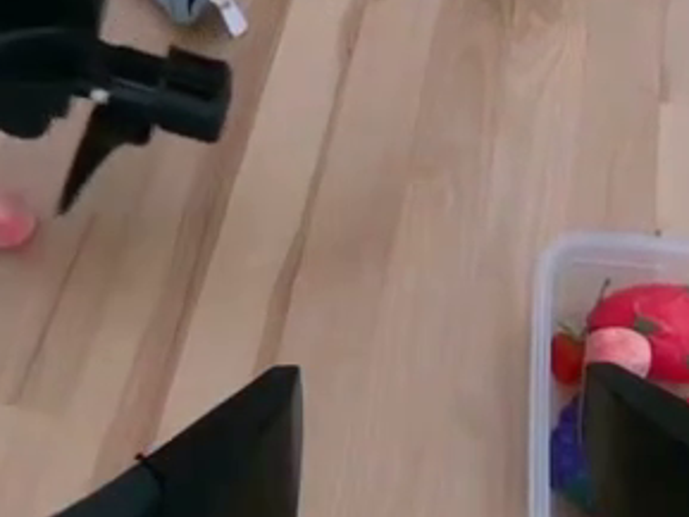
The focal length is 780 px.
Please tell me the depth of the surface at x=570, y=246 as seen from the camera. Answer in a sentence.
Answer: Measured from the camera, the surface at x=570, y=246 is 37.2 centimeters away.
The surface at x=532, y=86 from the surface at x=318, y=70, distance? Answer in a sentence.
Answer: The distance separating the surface at x=532, y=86 and the surface at x=318, y=70 is roughly 13.0 centimeters.
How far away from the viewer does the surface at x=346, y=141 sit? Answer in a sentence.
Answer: The surface at x=346, y=141 appears at a camera distance of 44.9 centimeters.
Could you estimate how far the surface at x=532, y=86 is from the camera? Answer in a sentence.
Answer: The surface at x=532, y=86 has a depth from the camera of 46.5 centimeters.
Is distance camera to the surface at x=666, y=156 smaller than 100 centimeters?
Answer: Yes.
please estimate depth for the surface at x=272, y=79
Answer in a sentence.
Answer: The camera depth at the surface at x=272, y=79 is 46.9 centimeters.
